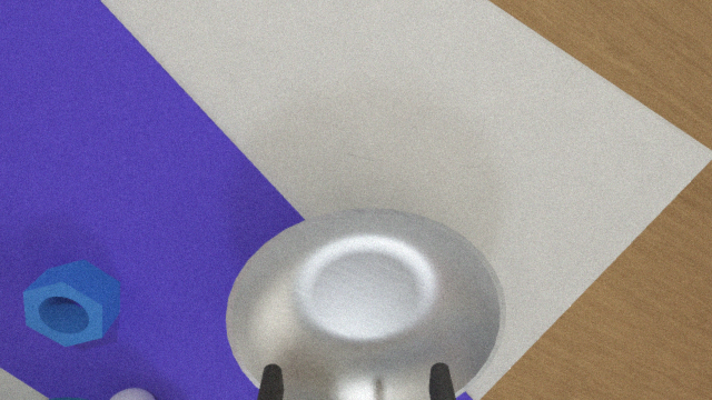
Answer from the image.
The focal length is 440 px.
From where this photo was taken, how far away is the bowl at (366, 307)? The bowl at (366, 307) sits about 25.1 cm away.
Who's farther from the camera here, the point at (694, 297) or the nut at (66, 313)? The point at (694, 297).
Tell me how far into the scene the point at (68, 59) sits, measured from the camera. The depth is 19.2 cm.
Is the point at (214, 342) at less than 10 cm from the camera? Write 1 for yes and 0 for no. 0
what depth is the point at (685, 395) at Roughly 152.4 cm from the viewpoint.
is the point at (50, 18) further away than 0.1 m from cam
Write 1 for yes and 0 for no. 1
